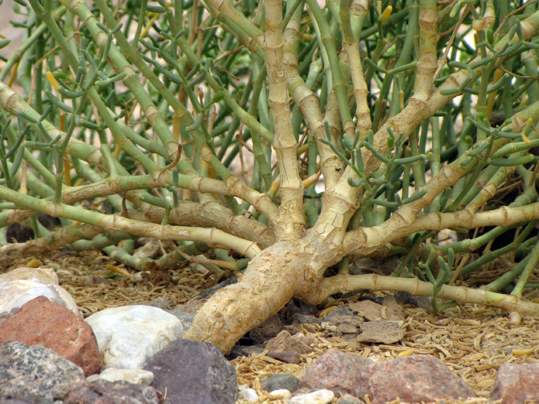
Question: The white rock at pixel 133,334 width (cm)?
Answer: 6.3

Question: Along the viewing direction, how far away is the thick woody trunk (cm)?
Answer: 60.9

Question: distance from the brown rock at pixel 334,372 to the thick woody trunk at pixel 251,296 (cm)?
Answer: 10.1

Question: What's the end-to-end length of the small pebble at pixel 280,382 (cm)?
Answer: 2.7

